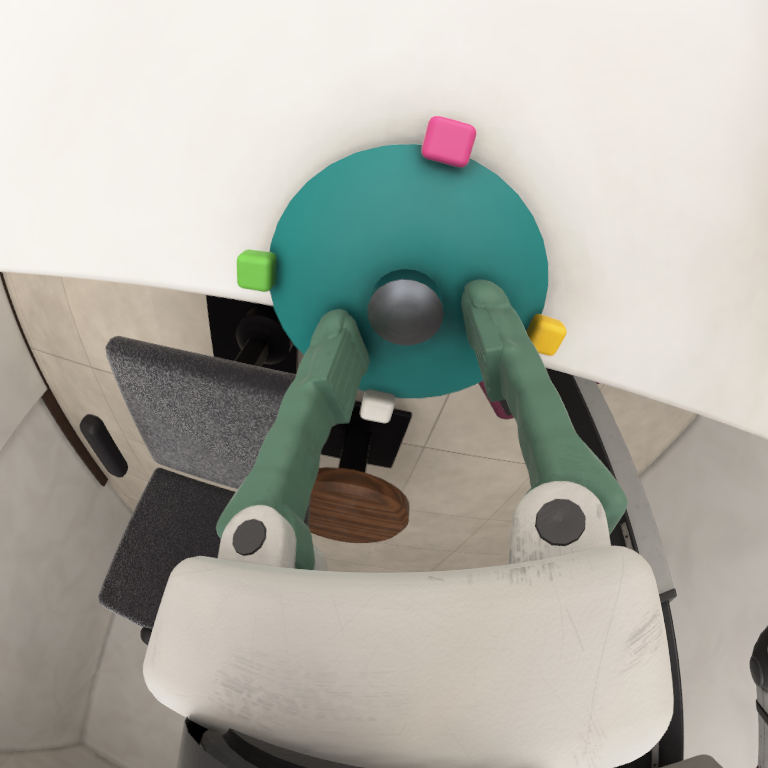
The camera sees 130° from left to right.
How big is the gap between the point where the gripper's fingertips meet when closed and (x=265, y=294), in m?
0.09

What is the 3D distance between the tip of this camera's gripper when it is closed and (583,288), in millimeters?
97

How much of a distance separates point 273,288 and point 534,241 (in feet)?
0.36

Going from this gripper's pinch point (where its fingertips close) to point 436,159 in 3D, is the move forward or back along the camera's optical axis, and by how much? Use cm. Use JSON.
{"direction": "back", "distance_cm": 4.2}

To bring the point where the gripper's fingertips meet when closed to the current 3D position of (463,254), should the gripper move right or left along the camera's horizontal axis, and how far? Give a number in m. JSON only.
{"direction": "right", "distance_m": 0.018}

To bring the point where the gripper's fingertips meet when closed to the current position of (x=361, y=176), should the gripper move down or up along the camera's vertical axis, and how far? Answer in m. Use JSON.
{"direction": "up", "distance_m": 0.049}

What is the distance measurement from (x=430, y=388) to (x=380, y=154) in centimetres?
10.7

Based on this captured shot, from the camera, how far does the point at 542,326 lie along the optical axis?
12.8 centimetres

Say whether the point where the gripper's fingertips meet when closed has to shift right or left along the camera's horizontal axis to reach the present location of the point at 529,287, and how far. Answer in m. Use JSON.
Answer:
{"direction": "right", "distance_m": 0.047}

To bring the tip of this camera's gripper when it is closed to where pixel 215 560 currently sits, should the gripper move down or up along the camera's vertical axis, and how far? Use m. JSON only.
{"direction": "down", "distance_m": 0.056}

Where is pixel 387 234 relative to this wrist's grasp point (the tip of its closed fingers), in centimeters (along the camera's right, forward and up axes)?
(-1.0, -2.1, 3.1)

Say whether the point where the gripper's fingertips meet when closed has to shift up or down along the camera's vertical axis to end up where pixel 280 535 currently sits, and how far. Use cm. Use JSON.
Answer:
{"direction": "down", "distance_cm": 5.5}

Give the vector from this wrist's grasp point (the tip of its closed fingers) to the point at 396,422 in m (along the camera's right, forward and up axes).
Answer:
(0.035, 1.124, -0.166)

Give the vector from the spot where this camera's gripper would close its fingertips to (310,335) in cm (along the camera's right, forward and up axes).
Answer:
(-4.4, 1.3, -0.1)

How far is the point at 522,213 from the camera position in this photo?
0.11m

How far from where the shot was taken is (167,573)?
0.60 metres

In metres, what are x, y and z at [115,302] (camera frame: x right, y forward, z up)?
(-1.122, 1.072, 0.341)

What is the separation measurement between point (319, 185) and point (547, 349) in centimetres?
11.4

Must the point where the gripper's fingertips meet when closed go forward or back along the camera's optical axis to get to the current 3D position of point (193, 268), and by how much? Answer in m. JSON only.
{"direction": "forward", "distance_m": 0.026}

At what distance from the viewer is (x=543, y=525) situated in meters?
0.05
